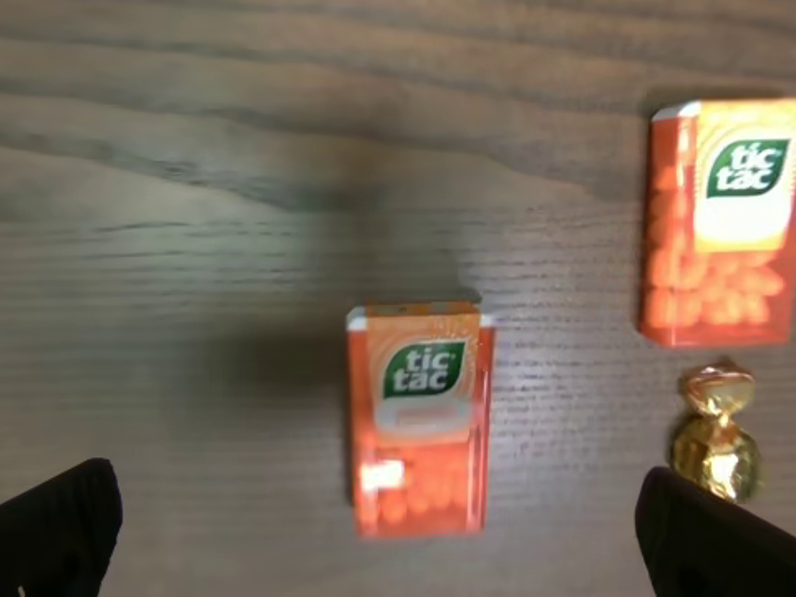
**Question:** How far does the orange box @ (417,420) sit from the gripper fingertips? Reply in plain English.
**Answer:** It's 4.6 cm.

